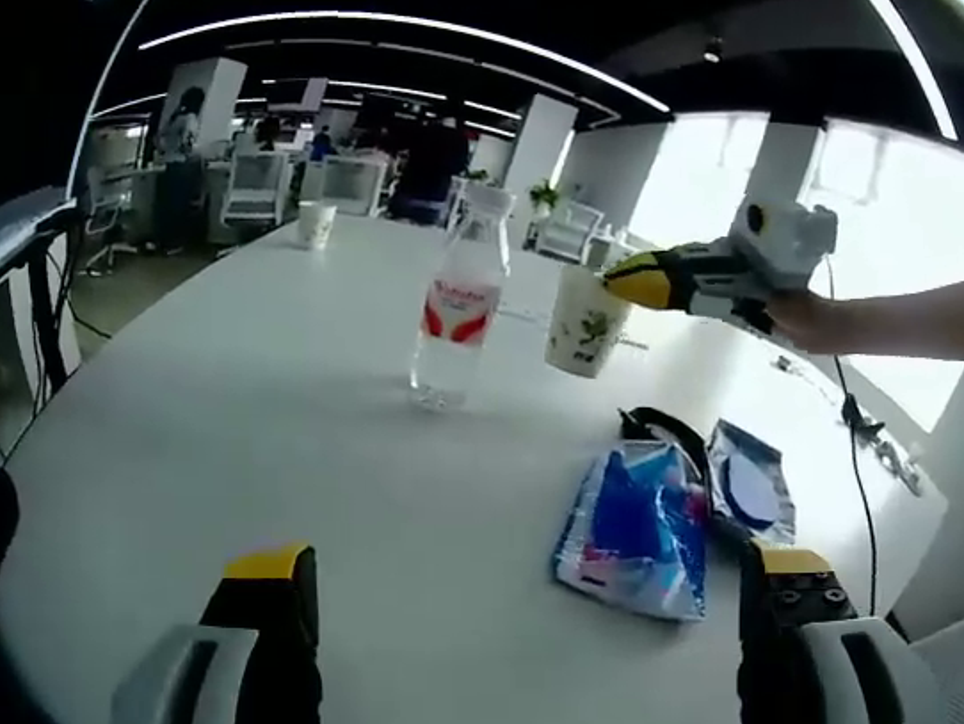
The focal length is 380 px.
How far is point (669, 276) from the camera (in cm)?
25.7
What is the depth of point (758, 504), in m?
0.296
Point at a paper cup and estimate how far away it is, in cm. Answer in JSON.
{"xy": [589, 317], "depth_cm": 28.3}
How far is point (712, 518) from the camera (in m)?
0.259
